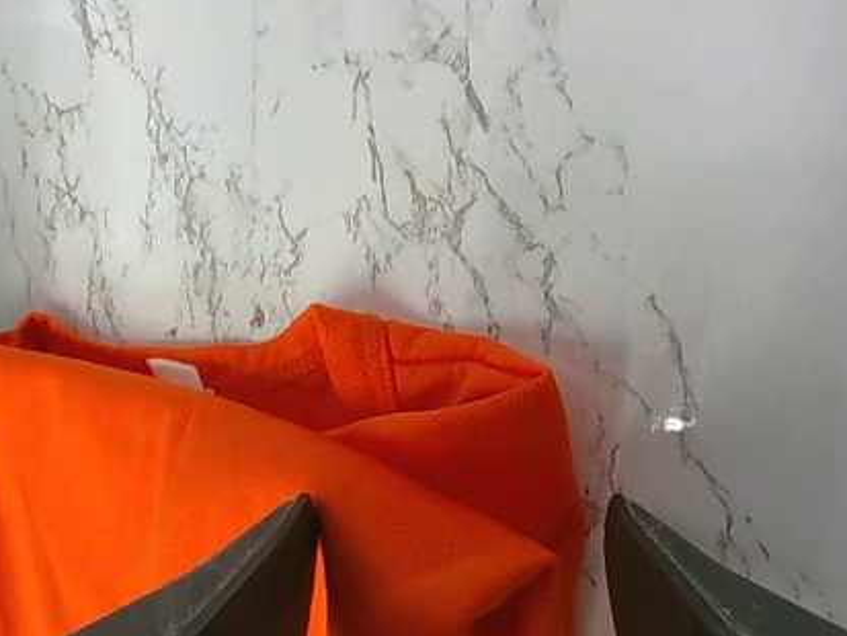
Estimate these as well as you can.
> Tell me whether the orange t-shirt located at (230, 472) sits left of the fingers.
yes
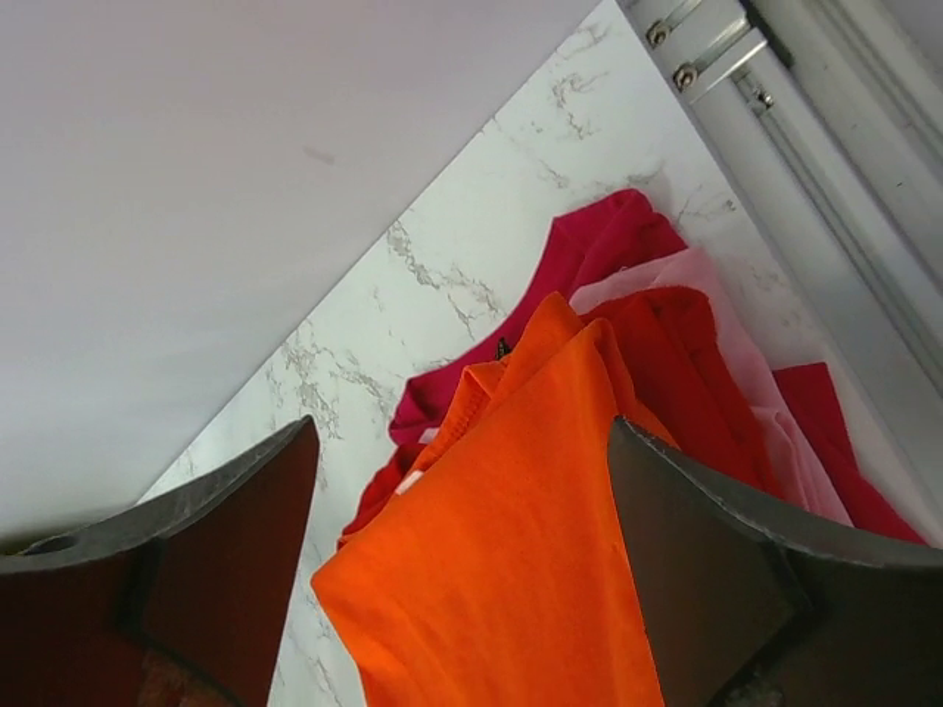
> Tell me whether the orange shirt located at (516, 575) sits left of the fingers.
no
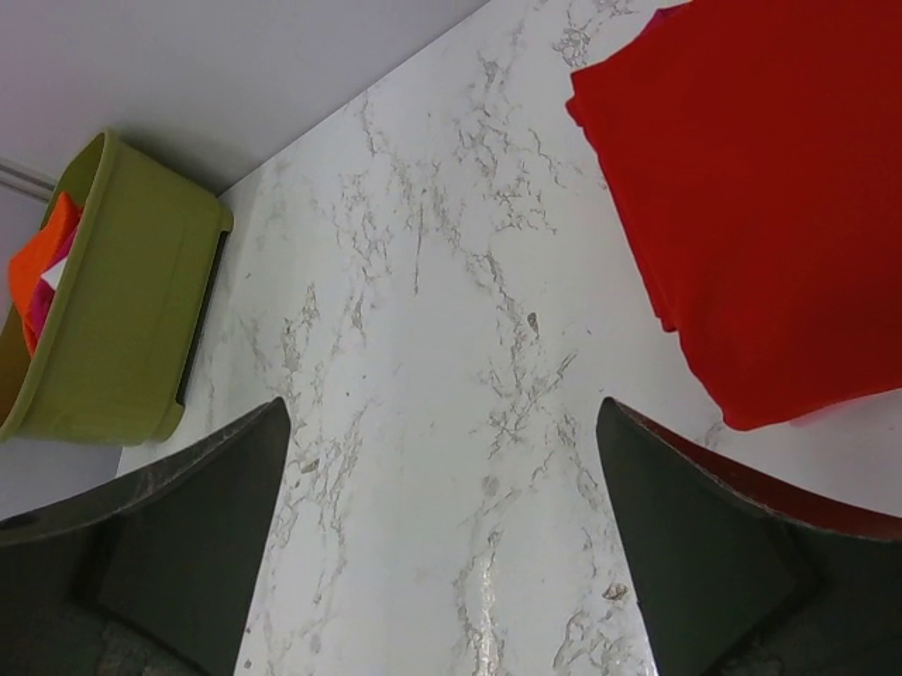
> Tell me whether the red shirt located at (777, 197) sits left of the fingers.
no
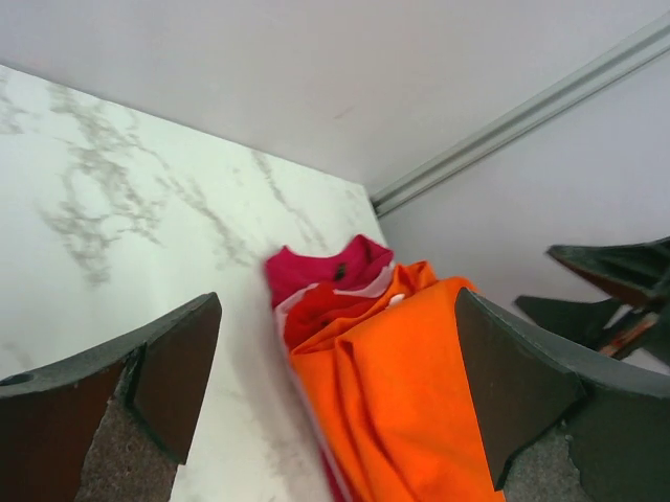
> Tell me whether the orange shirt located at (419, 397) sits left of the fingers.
no
